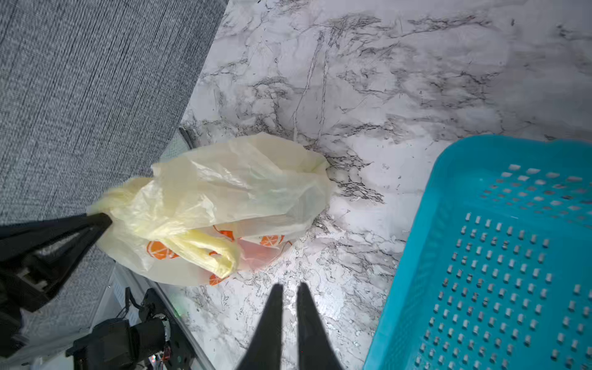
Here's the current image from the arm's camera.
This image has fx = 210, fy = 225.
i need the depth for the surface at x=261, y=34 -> Approximately 49.1 cm.
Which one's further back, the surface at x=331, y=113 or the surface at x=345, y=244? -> The surface at x=331, y=113.
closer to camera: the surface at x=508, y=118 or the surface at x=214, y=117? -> The surface at x=508, y=118.
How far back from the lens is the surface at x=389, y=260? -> Approximately 27.9 cm.
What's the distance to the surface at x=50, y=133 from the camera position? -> Approximately 44.5 cm.
